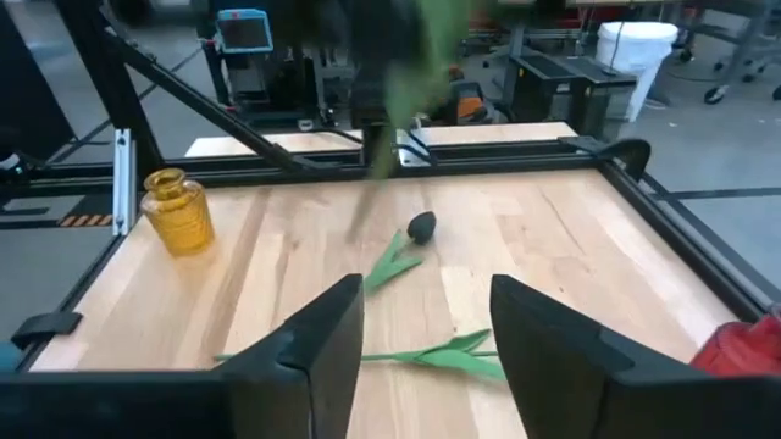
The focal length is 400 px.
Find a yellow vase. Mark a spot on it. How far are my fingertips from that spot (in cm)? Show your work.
Where the fingertips would meet: at (430, 288), depth: about 10.9 cm
Yellow vase: at (175, 207), depth: about 47.3 cm
Forward = object depth - fingertip depth = 47.3 - 10.9 = 36.4 cm
Right of the fingertips: about -27.2 cm
Down from the fingertips: about -3.5 cm
Straight-line distance = sqrt(forward^2 + right^2 + down^2) = sqrt(36.4^2 + (-27.2)^2 + (-3.5)^2) = 45.6 cm
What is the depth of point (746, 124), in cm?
276.0
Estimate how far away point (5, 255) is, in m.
1.776
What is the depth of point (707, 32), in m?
3.261
